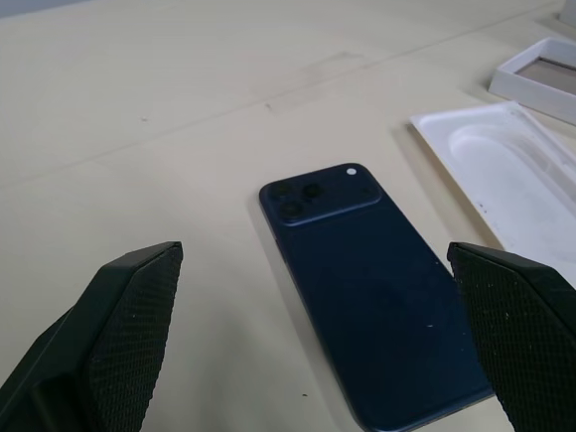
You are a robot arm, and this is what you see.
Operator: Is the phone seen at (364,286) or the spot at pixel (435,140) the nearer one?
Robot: The phone seen at (364,286)
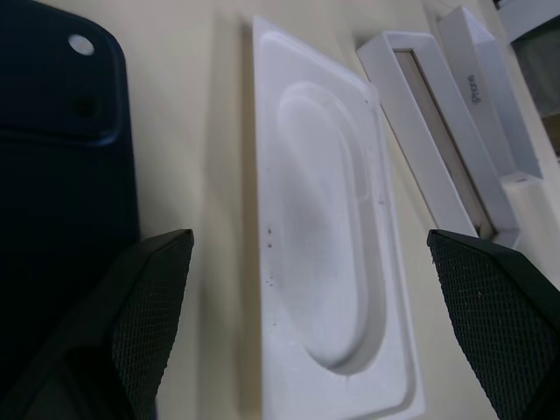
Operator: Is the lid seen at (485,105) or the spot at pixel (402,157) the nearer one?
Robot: The spot at pixel (402,157)
